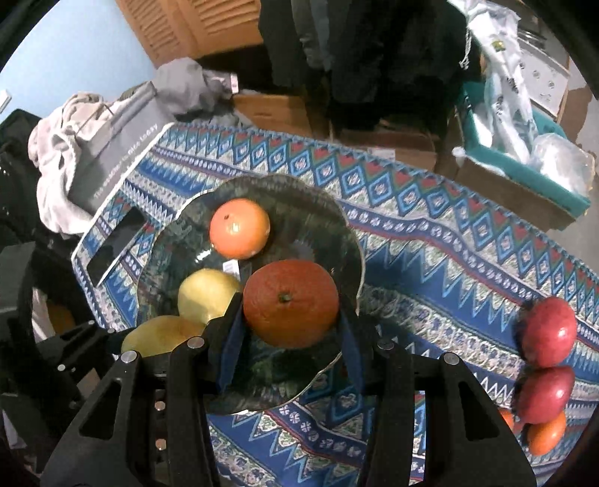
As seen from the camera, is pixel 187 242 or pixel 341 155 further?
pixel 187 242

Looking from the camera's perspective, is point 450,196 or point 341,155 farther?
point 341,155

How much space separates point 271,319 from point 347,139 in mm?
648

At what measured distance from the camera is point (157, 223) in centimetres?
33.5

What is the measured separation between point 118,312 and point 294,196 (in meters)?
0.298

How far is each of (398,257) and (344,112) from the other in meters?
0.589

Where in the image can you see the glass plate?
(348, 240)

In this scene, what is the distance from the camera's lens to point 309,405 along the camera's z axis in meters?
0.162

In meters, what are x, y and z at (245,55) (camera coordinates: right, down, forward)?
(-0.159, -0.669, 0.618)

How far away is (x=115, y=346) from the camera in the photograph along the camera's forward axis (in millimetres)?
134

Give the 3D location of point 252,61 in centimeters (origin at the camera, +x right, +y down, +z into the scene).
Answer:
(-13.7, -66.4, 65.3)

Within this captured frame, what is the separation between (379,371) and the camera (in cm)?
6.4

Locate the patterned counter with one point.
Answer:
(449, 232)

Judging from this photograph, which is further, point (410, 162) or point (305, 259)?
point (410, 162)

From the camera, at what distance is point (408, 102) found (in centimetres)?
45.5

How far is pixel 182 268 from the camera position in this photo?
279mm

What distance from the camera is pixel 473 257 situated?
0.590 feet

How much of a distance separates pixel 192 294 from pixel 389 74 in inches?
22.46

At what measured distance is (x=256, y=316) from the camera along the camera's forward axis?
3.85 inches
